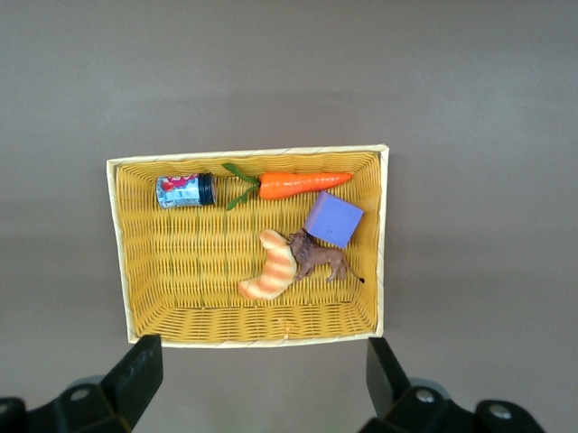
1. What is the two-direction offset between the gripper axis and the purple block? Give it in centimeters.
7 to the right, 2 up
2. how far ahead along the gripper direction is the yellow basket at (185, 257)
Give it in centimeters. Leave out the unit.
40
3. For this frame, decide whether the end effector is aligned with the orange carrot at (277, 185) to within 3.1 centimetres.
nope
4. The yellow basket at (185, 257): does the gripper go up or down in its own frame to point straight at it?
down
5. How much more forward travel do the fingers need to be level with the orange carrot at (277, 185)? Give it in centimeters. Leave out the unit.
36
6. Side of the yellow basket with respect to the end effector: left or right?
left
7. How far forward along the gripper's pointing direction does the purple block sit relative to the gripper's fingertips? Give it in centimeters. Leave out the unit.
34
